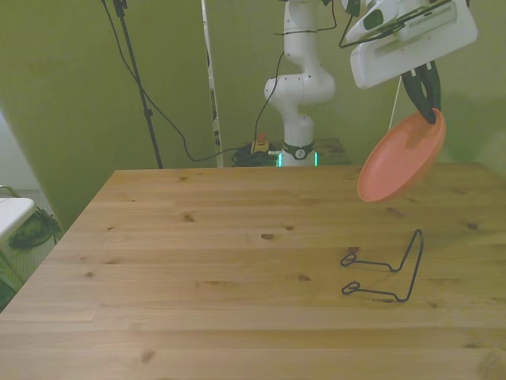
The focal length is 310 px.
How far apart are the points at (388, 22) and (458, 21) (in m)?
0.117
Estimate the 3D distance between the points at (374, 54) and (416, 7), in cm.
8.1
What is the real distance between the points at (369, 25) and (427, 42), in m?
0.102
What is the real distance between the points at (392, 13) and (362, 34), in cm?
5.0
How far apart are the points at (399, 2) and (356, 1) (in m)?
0.103
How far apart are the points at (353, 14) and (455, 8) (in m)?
0.170
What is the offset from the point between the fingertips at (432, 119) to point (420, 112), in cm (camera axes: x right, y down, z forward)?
-2.0, -1.3, 0.4
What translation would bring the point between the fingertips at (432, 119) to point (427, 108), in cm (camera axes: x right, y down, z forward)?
-1.7, -1.5, -1.4
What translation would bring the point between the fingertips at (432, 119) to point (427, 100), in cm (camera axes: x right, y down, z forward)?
-1.9, -2.8, -1.6
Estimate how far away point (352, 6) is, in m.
0.557
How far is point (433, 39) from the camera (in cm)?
48.8
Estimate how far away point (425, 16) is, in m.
0.494
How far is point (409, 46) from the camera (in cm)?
49.0
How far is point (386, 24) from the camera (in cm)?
48.3
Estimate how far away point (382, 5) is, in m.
0.465
